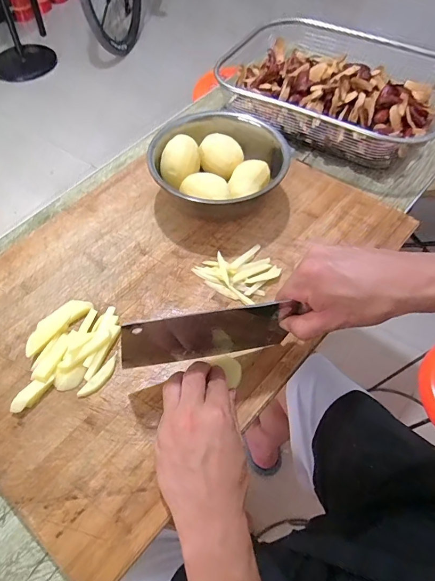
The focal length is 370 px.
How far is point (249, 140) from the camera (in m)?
0.477
